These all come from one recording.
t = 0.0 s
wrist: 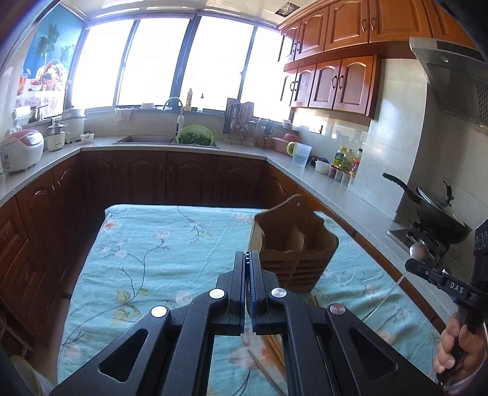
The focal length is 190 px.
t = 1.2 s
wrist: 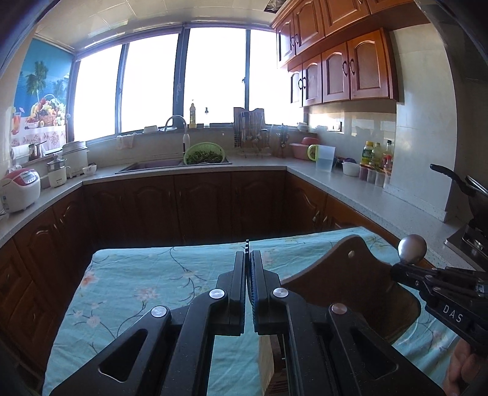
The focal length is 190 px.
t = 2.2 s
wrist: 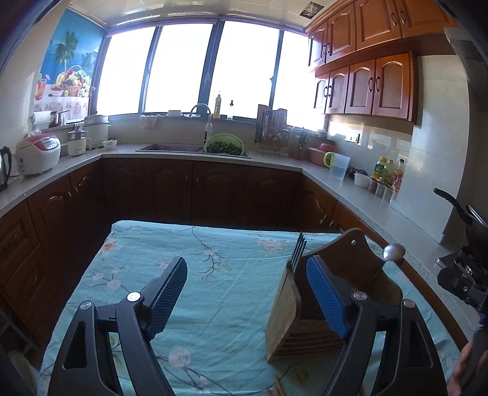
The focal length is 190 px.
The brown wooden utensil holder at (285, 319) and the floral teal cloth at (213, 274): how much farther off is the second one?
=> Approximately 17.6cm.
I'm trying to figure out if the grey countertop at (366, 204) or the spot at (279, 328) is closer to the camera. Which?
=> The spot at (279, 328), I think.
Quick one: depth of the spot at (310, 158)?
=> About 154.8cm from the camera.
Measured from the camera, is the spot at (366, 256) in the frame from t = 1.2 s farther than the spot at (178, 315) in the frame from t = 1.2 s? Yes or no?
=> Yes
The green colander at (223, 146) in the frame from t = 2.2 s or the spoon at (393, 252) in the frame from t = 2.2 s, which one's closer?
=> The spoon sits closer.
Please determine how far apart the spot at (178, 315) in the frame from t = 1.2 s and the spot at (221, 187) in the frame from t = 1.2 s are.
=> Roughly 108.4cm.
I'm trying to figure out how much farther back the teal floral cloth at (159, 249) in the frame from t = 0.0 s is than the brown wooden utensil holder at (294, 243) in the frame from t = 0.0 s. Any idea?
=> Looks like 7.1cm.
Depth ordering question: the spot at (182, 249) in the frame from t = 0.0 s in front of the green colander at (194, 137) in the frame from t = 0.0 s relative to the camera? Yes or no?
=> Yes
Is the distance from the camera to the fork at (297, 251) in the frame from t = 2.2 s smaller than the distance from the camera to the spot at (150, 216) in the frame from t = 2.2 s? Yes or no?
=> Yes
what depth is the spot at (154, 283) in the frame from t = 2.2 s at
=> Approximately 7.8cm.
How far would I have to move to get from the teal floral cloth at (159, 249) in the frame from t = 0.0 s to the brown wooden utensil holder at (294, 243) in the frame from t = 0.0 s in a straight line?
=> Looks like 28.8cm.
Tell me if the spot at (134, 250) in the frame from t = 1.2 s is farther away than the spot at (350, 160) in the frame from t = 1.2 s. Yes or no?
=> No
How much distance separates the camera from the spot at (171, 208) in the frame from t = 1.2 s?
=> Close to 111.3cm.
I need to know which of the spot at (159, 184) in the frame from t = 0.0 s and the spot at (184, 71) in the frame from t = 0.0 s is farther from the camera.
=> I'd go with the spot at (184, 71) in the frame from t = 0.0 s.
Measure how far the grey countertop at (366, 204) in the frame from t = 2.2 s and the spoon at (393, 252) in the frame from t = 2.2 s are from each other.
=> roughly 61.6cm
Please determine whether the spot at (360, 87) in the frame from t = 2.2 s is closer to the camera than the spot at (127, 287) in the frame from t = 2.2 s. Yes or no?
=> No
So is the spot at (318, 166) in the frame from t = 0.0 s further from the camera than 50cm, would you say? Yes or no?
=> Yes
